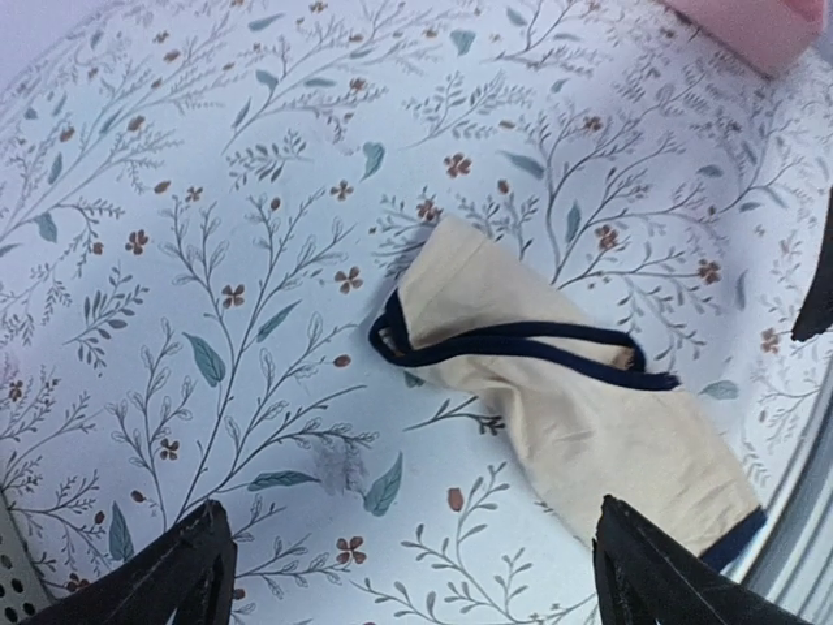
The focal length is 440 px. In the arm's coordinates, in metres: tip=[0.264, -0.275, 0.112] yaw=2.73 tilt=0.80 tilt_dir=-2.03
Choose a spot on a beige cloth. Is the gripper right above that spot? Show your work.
Beige cloth: at (591, 439)
Where the gripper would land: (404, 497)
Offset right in the picture ≈ 0.076 m
Offset up in the picture ≈ 0.022 m
Picture right, in the arm's axes = (cos(yaw), sin(yaw)) = (cos(2.73), sin(2.73)) = (-0.916, 0.400)
Picture up, in the arm's axes = (-sin(yaw), cos(yaw)) = (-0.400, -0.916)
Move = offset right · picture right + offset up · picture up = 0.076 · (-0.916, 0.400) + 0.022 · (-0.400, -0.916) = (-0.078, 0.010) m
Target = tip + move = (0.264, -0.275) + (-0.078, 0.010) = (0.186, -0.265) m
Distance to move = √((-0.078)² + 0.010²) = 0.079 m
Lined up (within 0.02 m)? 0.079 ≥ 0.02, so no
